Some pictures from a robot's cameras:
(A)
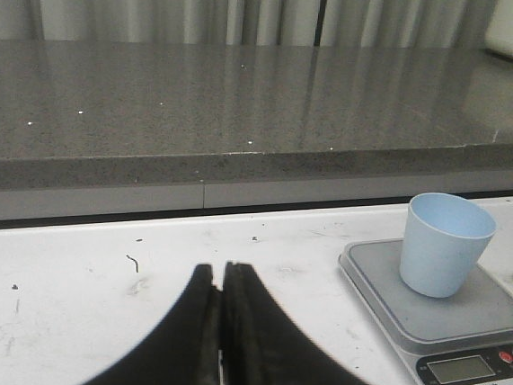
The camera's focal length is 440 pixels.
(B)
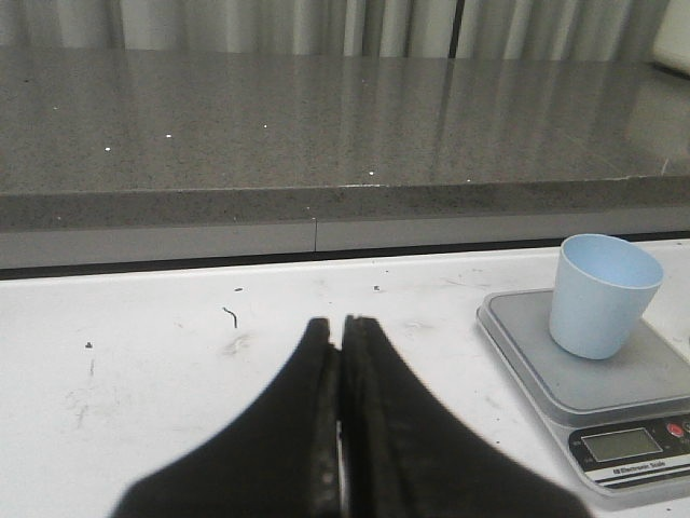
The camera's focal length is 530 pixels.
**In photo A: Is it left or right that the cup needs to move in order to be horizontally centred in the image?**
left

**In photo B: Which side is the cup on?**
right

